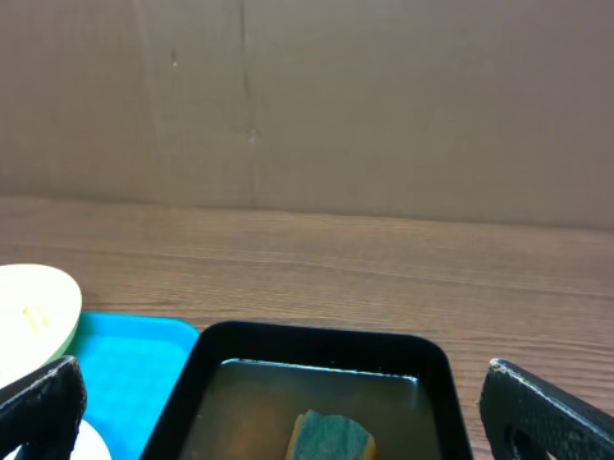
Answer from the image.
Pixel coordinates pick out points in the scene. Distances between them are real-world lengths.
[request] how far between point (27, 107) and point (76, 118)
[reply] Point (27, 107) and point (76, 118) sit about 0.086 metres from each other.
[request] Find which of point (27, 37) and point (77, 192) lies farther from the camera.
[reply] Comparing point (27, 37) with point (77, 192), the object at greater depth is point (77, 192).
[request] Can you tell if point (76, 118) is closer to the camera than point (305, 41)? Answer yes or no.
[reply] no
